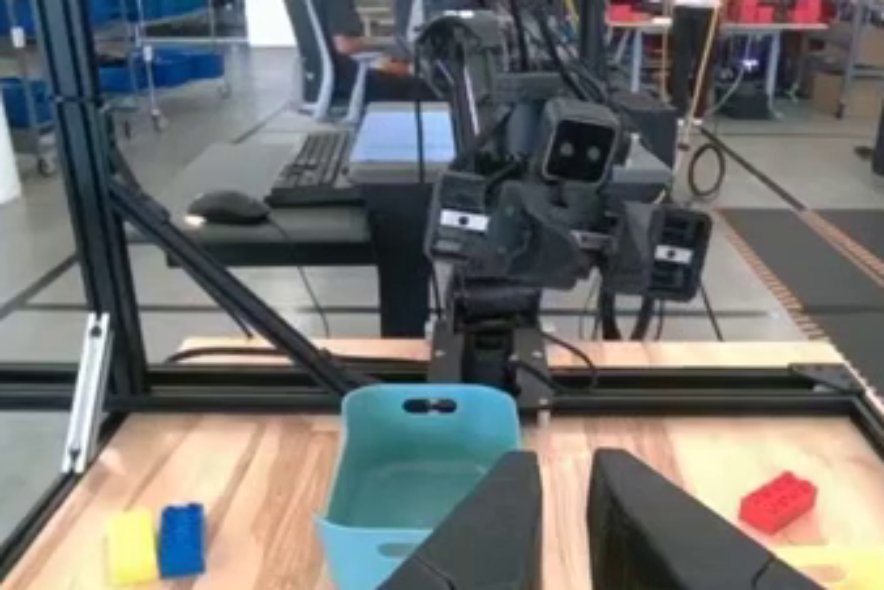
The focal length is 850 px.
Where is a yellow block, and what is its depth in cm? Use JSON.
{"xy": [136, 523], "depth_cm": 64.6}
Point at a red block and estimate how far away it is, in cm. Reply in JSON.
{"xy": [783, 497], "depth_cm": 69.7}
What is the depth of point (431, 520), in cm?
69.1
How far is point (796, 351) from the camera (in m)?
0.959
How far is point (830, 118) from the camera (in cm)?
563.0
